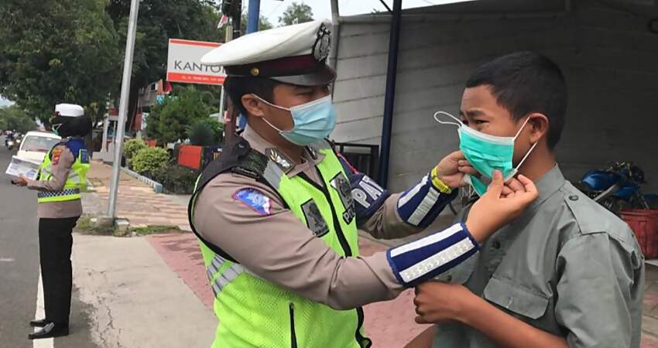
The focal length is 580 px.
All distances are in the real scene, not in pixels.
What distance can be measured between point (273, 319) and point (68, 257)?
3.61m

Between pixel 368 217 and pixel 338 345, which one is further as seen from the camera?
pixel 368 217

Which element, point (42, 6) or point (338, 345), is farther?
point (42, 6)

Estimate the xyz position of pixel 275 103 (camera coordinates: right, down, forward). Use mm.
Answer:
(-139, -182, 1495)

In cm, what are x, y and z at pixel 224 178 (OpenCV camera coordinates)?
(-25, 1, 138)

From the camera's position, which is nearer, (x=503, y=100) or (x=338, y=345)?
(x=503, y=100)

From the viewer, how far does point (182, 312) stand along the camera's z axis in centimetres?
496

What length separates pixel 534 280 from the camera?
3.90ft

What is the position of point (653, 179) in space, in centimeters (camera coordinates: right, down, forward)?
(539, 10, 964)

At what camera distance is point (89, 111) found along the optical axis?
994 inches

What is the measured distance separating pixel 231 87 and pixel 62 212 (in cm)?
339

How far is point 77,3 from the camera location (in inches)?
897

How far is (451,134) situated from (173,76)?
5.82 meters

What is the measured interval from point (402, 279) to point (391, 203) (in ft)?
2.05

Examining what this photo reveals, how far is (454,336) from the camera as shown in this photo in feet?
4.47

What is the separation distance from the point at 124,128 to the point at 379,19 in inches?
190

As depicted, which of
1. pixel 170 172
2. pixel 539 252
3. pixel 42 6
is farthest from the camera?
pixel 42 6

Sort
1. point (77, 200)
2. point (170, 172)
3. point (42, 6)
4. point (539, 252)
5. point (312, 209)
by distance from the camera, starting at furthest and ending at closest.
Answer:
point (42, 6) → point (170, 172) → point (77, 200) → point (312, 209) → point (539, 252)

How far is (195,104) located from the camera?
65.0 ft

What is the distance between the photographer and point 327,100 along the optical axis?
5.20 feet

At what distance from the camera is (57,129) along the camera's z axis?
460 centimetres

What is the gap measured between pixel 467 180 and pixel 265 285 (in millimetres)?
599

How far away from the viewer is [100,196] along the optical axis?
13.8 metres
